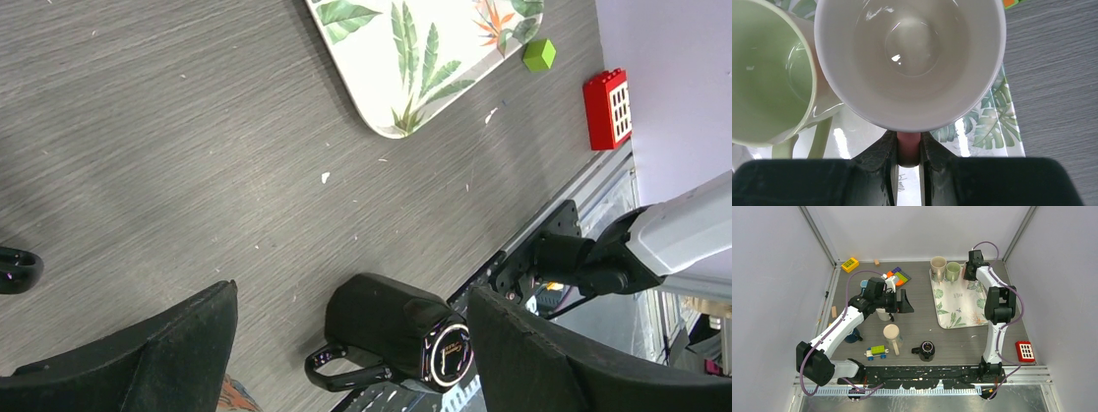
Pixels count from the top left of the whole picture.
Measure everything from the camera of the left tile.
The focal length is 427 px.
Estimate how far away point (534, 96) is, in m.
0.528
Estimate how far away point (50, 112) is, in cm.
24.4
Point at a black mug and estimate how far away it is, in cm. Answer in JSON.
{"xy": [394, 327], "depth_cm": 31.8}
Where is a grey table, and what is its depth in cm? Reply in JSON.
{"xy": [138, 146], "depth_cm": 27.4}
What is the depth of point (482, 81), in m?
0.465
